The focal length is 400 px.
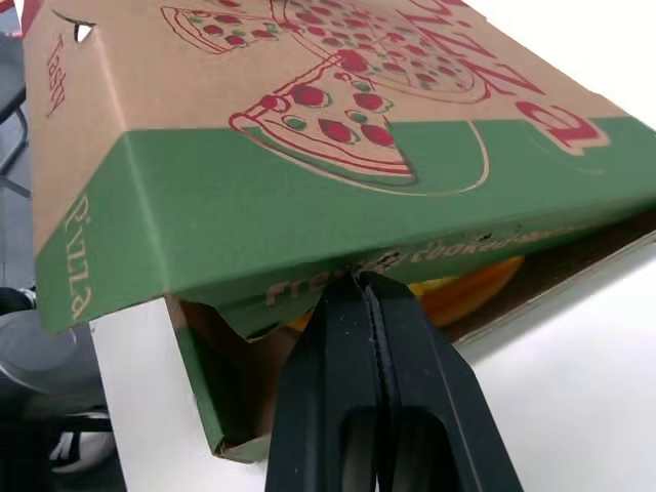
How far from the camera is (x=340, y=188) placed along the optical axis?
90mm

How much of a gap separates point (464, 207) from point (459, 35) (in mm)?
150

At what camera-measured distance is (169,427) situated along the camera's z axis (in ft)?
0.63

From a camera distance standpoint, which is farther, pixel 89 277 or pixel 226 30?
pixel 226 30

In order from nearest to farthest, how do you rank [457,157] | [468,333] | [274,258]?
1. [274,258]
2. [457,157]
3. [468,333]

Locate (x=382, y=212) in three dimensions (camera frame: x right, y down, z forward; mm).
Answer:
(12, -8, 88)

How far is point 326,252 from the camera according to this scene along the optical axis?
0.07 meters

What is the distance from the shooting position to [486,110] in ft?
0.49

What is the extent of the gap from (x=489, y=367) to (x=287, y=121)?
15.0cm

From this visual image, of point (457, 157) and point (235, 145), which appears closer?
point (235, 145)

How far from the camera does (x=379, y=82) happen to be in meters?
0.13

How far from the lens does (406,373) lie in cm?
6.3

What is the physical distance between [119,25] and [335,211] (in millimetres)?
82

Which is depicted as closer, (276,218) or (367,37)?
(276,218)

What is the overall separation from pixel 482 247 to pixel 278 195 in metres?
0.07

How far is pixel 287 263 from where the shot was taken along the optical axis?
0.237 feet

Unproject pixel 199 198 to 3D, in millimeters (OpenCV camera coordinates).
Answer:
(-24, -9, 76)

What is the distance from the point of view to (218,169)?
0.08m

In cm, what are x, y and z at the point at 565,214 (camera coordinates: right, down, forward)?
(7.5, -1.0, 12.7)

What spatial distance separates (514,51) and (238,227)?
210 millimetres

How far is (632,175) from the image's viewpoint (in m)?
0.15

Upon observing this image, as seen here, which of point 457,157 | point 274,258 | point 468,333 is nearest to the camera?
point 274,258

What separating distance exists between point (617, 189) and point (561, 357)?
0.276 feet
